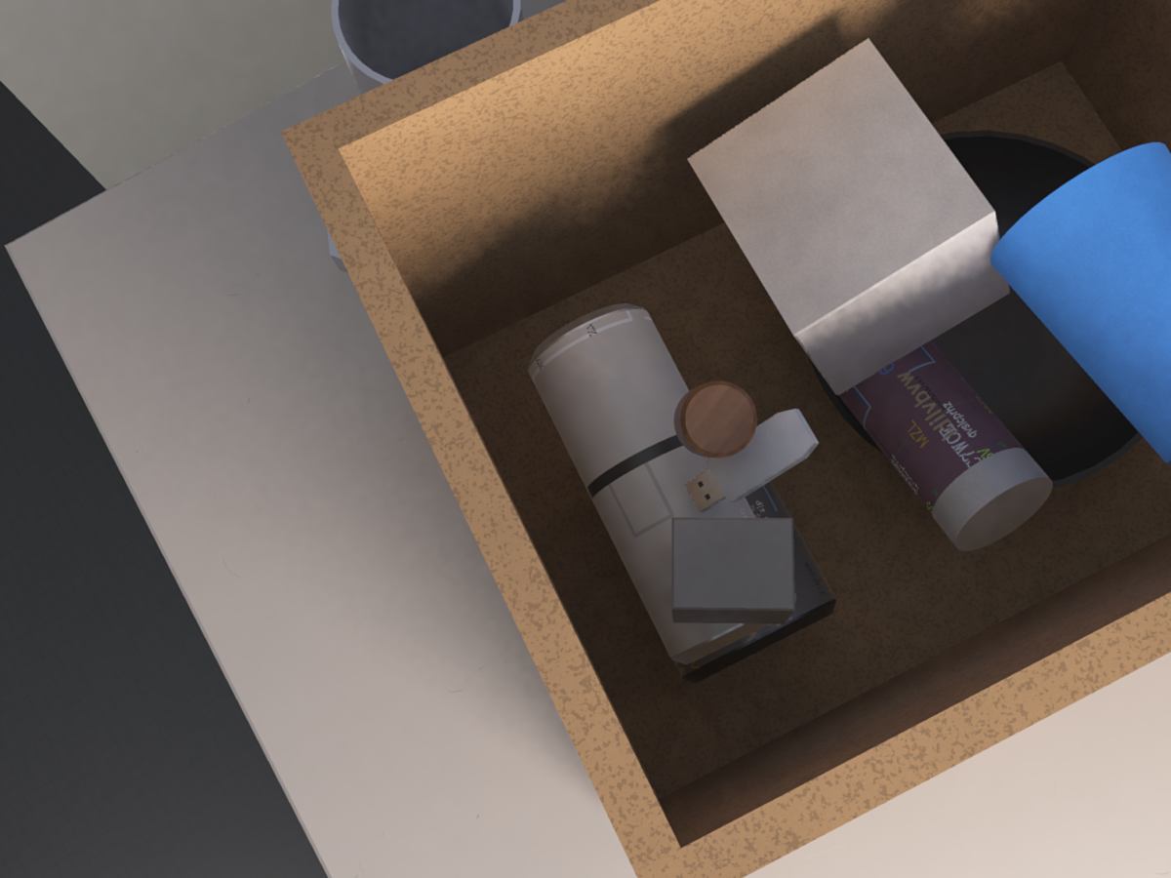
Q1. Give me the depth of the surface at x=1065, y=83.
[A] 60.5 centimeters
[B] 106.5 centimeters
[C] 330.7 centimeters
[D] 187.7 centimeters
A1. A

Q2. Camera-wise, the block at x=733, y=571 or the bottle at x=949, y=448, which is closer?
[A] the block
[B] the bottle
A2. A

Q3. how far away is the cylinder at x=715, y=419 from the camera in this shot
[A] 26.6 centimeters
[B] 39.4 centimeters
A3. B

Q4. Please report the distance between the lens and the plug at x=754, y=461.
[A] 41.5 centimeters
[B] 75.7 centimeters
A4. A

